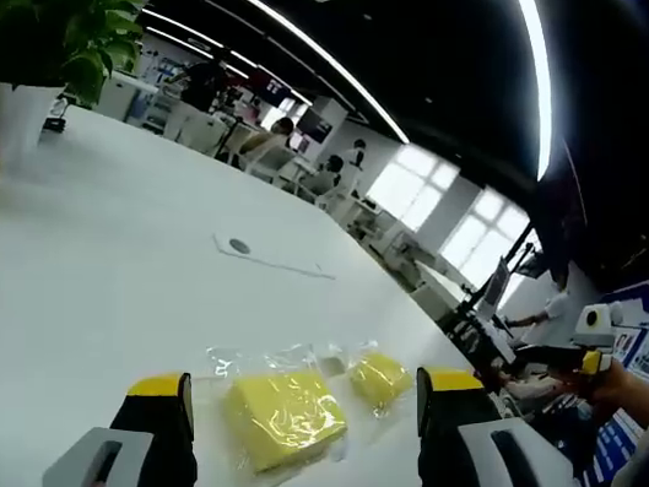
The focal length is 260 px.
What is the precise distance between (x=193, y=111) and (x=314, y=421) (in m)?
2.737

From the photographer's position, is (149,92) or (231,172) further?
(149,92)

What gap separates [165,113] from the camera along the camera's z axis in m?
2.114

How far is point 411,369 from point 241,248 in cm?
38.4

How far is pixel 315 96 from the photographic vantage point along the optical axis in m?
6.219

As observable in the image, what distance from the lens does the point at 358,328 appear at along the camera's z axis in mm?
451

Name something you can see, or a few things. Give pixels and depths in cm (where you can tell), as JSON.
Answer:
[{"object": "round block", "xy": [379, 378], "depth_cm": 28.4}, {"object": "potted plant", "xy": [42, 32]}, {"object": "white table", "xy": [90, 280], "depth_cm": 16.9}, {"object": "square block", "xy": [285, 416], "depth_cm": 15.7}, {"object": "small round grommet", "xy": [238, 248], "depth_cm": 42.4}]

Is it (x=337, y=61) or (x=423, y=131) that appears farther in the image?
(x=423, y=131)

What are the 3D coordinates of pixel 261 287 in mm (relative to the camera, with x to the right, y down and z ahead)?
(-91, 64, 368)

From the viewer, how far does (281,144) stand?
2509 millimetres

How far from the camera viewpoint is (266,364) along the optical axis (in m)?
0.245

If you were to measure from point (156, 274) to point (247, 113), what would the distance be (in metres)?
3.387

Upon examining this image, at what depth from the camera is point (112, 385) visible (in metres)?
0.117

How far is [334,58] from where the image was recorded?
11.447 ft

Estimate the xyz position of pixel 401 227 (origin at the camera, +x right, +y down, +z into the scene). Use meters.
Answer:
(1.592, -0.334, 5.187)

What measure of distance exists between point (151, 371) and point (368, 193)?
6.161m

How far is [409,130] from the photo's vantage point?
5.254 meters

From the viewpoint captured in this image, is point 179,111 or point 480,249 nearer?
point 179,111
